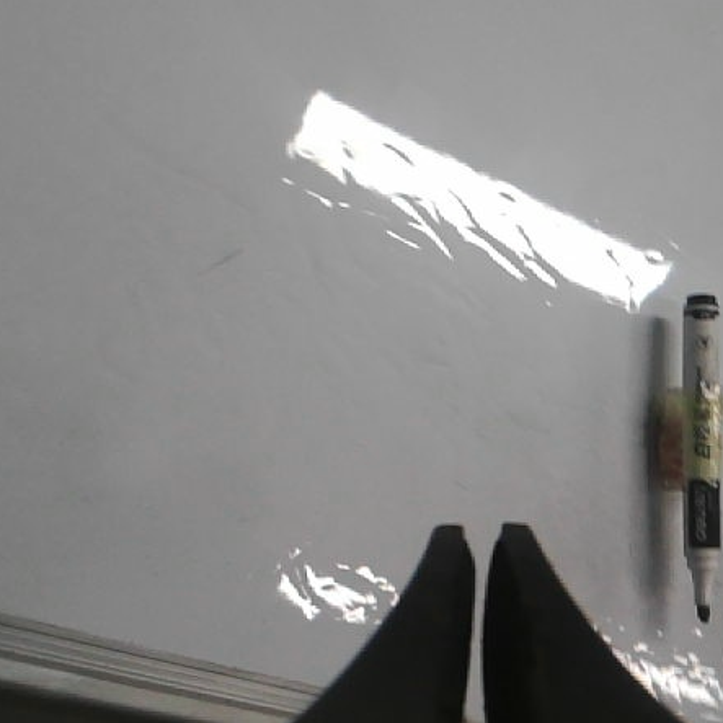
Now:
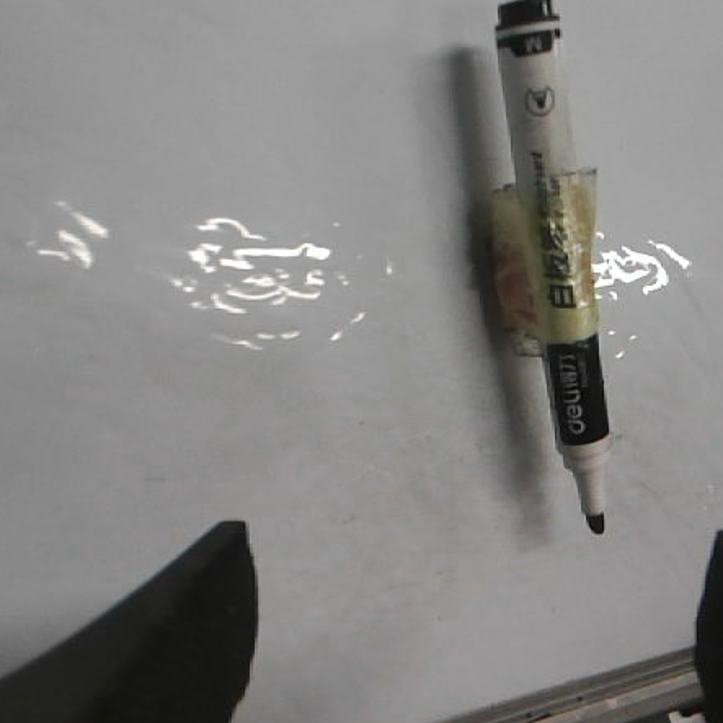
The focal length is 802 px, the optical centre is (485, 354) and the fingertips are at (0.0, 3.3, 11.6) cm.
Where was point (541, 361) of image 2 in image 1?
[681, 493]
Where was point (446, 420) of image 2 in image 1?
[615, 522]
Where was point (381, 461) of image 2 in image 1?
[574, 531]
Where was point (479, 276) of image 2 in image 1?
[648, 440]
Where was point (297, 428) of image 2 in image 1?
[535, 489]
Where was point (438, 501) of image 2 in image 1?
[600, 574]
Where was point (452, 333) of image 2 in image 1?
[627, 468]
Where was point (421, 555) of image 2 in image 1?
[583, 606]
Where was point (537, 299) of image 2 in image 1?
[686, 451]
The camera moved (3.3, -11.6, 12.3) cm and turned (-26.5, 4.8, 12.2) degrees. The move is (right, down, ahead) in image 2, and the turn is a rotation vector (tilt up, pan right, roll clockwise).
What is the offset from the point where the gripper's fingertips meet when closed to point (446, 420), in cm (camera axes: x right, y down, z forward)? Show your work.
Same point in image 1: (615, 522)
Lens distortion: small
With the camera's turn undone = (615, 522) rotated by (26.5, -4.8, -12.2) degrees = (540, 122)
Shift in y = 122 - 420 = -298 px
Pixels from centre = 122 - 354 = -232 px
Depth = (focal length * move down - pixels from centre * move ahead) / shift = (802 * (-11.6) - (-232) * 12.3) / (-298) = (-9303.2 - (-2853.6)) / (-298) = -6449.6 / (-298) = 21.6 cm
Right of the camera = (x - centre x) * depth / focal length = (446 - 485) * 21.6 / 802 = -1.1 cm
Down from the camera = (y - centre y) * depth / focal length = (420 - 354) * 21.6 / 802 = 1.8 cm
From the fingertips = (right, down, depth) - fingertips = (-1.1, 1.8, 21.6) - (0.0, 3.3, 11.6) = (-1.1, -1.5, 10.0) cm
Would closing now pinch that exact spot? no
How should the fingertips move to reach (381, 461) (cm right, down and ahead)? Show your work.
Same point in image 1: (574, 531)
Lens distortion: small
With the camera's turn undone = (574, 531) rotated by (26.5, -4.8, -12.2) degrees = (502, 140)
Shift in y = 140 - 461 = -321 px
Pixels from centre = 140 - 354 = -214 px
Depth = (focal length * move down - pixels from centre * move ahead) / shift = (802 * (-11.6) - (-214) * 12.3) / (-321) = (-9303.2 - (-2632.2)) / (-321) = -6671 / (-321) = 20.8 cm
Right of the camera = (x - centre x) * depth / focal length = (381 - 485) * 20.8 / 802 = -2.7 cm
Down from the camera = (y - centre y) * depth / focal length = (461 - 354) * 20.8 / 802 = 2.8 cm
From the fingertips = (right, down, depth) - fingertips = (-2.7, 2.8, 20.8) - (0.0, 3.3, 11.6) = (-2.7, -0.5, 9.2) cm
Would closing now pinch that exact spot? no
